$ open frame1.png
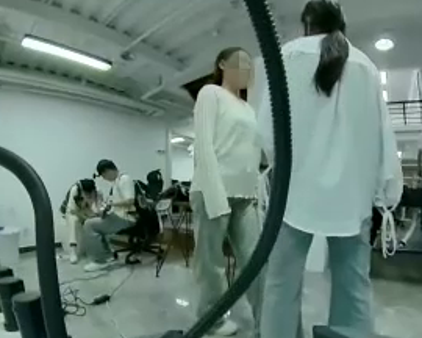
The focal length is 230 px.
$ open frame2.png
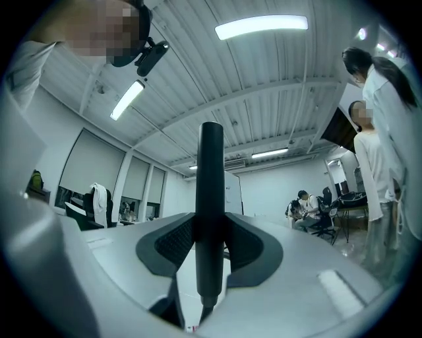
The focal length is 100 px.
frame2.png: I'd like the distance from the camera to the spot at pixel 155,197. 355.7 cm
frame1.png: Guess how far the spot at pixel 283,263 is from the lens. 72.5 cm
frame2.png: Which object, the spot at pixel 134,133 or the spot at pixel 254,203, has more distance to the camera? the spot at pixel 254,203
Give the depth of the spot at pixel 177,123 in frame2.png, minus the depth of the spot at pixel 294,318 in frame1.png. 131.5 cm
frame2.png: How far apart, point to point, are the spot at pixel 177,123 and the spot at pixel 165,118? 39.8 cm
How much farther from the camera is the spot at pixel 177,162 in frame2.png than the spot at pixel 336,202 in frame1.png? 328.3 cm
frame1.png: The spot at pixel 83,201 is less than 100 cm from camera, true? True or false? false
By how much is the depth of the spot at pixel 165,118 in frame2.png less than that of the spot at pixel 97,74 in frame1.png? 181.3 cm
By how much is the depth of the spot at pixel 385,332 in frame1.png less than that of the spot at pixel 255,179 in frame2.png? 292.4 cm
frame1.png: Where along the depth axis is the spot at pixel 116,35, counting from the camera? 288.1 cm
